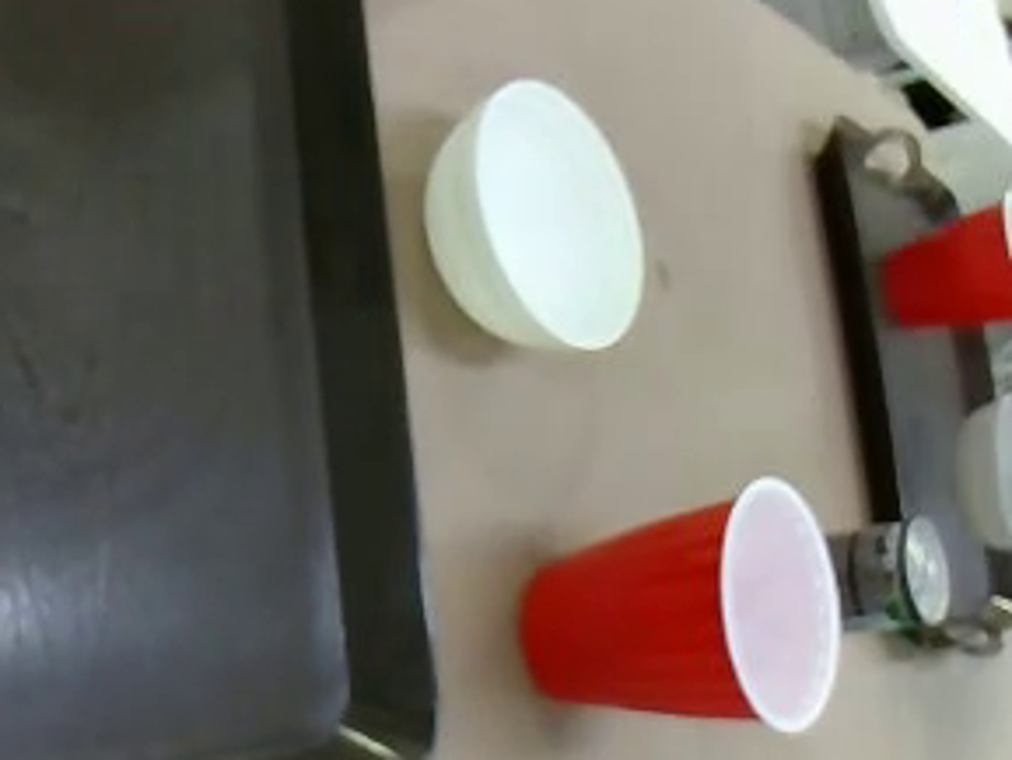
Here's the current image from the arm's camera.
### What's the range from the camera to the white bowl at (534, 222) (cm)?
It's roughly 49.0 cm from the lens.

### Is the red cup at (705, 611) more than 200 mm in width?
nope

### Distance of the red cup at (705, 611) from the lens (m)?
The depth is 0.451 m.

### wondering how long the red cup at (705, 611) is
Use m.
It comes to about 0.126 m.

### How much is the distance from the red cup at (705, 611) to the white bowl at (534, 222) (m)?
They're about 0.164 m apart.

